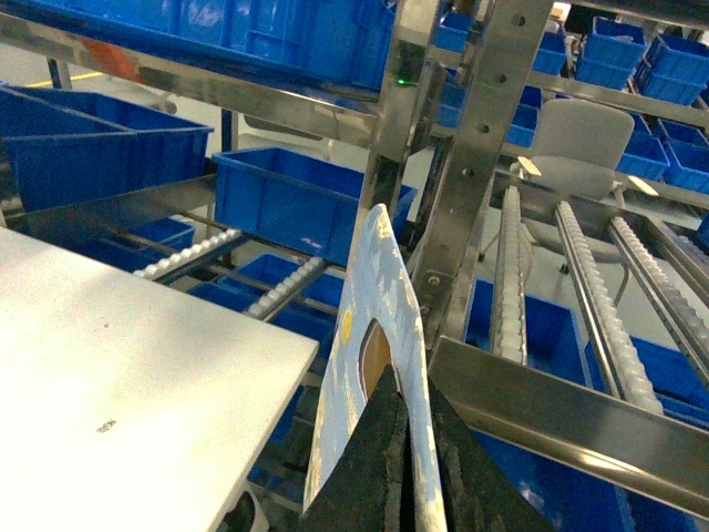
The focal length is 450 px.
Q: Checking: how far is the conveyor at (511,267) from my camera right now?
A: 0.740 m
Q: Can you see whether the surface at (399,336) or the surface at (232,186) is farther from the camera?
A: the surface at (232,186)
Q: Give the 3D distance separating the surface at (691,478) and the surface at (615,218).
A: 0.805 m
Q: Depth estimate for the surface at (218,335), please.
A: 0.636 m
Q: Where along the depth axis is the surface at (463,469), counting from the camera?
A: 0.067 m
